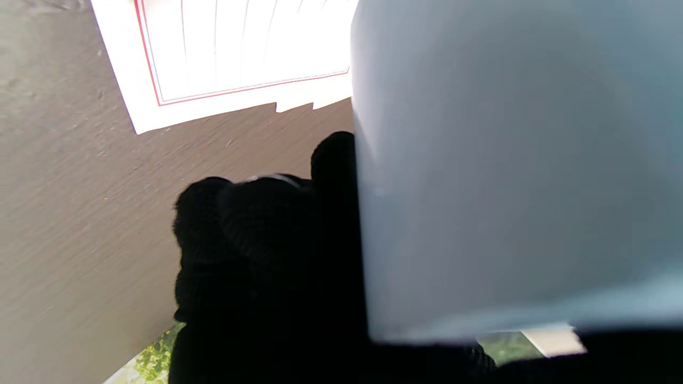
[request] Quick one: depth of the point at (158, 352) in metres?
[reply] 0.452 metres
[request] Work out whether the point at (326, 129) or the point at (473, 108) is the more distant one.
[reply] the point at (326, 129)
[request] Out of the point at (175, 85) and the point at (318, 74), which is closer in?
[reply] the point at (175, 85)
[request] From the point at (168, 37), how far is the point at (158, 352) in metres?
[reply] 0.496 metres
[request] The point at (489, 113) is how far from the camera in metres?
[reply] 0.063 metres
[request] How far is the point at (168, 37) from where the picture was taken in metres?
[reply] 0.148 metres
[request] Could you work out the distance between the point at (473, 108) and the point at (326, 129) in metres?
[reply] 0.267 metres
